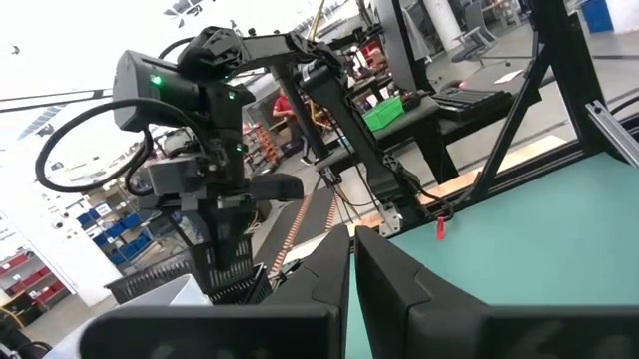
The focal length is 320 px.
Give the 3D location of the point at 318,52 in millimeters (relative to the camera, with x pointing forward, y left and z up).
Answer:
(582, 8, 235)

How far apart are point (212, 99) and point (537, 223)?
21.08 inches

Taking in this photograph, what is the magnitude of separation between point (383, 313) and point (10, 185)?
578.6cm

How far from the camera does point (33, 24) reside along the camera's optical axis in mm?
3272

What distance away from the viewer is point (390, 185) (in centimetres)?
66.8

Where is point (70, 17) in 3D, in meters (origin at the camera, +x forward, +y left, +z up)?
(3.401, 2.681, 1.760)

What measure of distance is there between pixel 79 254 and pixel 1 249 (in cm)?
88.4

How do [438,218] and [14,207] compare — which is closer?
[438,218]

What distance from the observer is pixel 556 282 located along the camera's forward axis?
420 millimetres

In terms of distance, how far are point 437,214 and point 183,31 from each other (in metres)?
4.189

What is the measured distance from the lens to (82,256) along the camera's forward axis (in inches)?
178.06

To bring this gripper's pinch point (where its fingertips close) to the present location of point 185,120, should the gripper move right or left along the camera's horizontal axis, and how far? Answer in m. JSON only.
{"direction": "left", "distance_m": 0.154}

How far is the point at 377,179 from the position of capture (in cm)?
67.0

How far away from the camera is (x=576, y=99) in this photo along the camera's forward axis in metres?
0.571

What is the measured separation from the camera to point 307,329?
35 mm

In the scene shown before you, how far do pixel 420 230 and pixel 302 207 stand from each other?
355.7cm

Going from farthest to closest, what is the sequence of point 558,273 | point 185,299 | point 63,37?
point 63,37, point 558,273, point 185,299

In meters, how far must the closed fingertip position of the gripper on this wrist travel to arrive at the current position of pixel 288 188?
0.259

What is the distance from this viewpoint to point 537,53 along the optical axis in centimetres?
55.9

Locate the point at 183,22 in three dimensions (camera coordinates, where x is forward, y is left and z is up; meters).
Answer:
(3.866, 1.679, 1.936)

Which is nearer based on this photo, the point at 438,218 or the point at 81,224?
the point at 438,218

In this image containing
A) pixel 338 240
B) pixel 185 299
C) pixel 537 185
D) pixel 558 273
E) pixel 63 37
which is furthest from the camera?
pixel 63 37

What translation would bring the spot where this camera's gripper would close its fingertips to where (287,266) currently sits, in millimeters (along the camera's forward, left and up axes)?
(747, 104, -204)

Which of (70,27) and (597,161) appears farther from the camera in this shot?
(70,27)

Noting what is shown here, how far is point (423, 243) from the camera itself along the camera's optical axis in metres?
0.653

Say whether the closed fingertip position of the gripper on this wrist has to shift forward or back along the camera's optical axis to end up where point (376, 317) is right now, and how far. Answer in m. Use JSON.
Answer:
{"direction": "back", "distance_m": 0.033}

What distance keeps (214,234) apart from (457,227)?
0.477 metres
